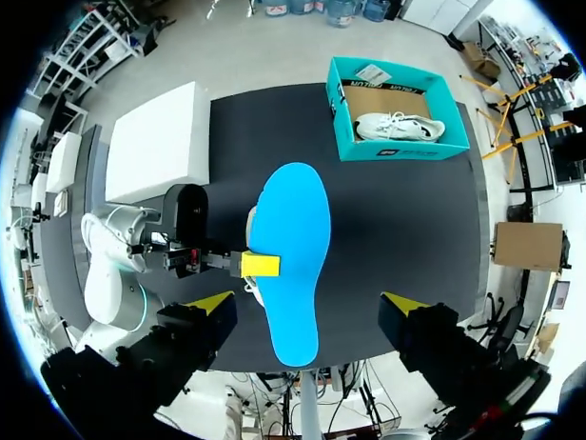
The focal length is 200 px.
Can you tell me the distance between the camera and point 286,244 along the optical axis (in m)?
0.210

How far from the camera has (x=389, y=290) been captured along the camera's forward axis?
56.0 cm

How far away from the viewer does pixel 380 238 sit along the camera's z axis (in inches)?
22.11

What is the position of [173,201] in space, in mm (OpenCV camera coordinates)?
(-135, -21, 197)

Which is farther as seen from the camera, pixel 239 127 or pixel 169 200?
pixel 239 127

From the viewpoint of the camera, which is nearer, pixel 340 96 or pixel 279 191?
pixel 279 191

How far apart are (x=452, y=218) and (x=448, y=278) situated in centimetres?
22.7

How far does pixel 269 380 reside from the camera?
3.246ft

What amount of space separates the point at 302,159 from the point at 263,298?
0.448 meters

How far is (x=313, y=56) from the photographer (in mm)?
1352

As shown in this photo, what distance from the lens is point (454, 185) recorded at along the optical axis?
554 millimetres

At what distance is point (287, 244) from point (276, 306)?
2.89 inches

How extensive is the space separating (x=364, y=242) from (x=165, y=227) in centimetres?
51.6

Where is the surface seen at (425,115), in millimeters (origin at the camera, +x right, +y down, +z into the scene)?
(485, -396, 550)

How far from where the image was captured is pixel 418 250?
21.99 inches

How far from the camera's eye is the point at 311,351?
220 millimetres

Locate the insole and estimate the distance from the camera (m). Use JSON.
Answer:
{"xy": [294, 245], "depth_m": 0.210}

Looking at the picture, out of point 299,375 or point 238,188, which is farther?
point 299,375
